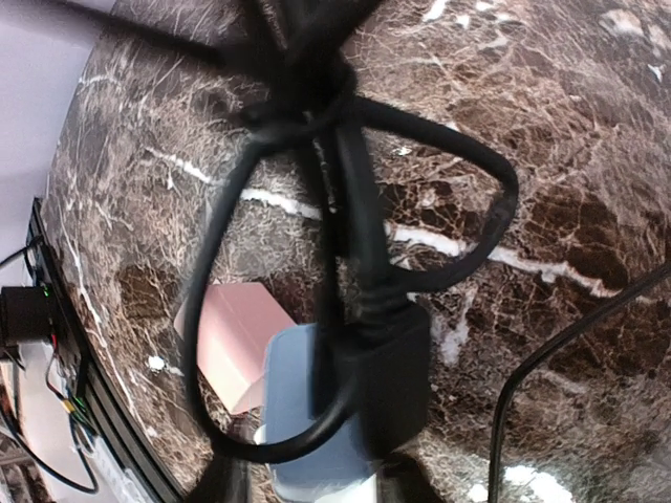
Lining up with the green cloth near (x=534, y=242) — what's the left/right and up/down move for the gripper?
no green cloth in this image

